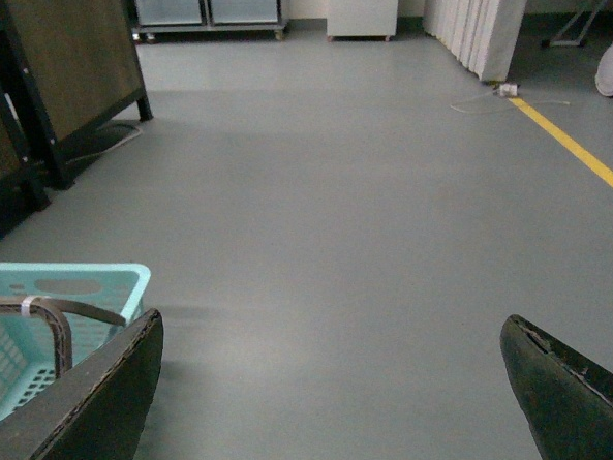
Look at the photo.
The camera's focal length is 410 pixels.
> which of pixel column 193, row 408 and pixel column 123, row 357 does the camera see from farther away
Pixel column 193, row 408
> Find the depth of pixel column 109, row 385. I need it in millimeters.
~73mm
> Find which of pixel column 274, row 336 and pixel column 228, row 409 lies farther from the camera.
Pixel column 274, row 336
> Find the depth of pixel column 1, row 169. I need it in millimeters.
~1084mm
